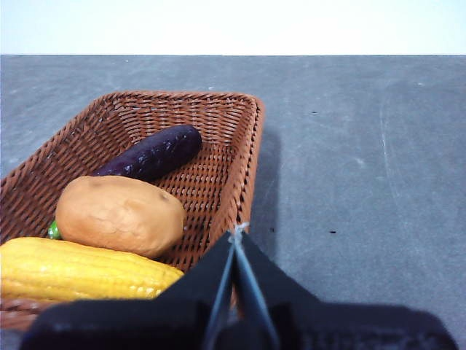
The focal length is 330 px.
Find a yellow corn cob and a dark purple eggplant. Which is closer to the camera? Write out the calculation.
Yellow corn cob: at (80, 269), depth ≈ 19.6 cm
Dark purple eggplant: at (153, 153), depth ≈ 31.0 cm
Comparison: 19.6 < 31.0
Answer: yellow corn cob
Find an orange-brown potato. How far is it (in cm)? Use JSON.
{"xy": [119, 214], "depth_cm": 21.7}
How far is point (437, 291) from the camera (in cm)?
24.0
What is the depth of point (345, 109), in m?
0.48
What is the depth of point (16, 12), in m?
0.68
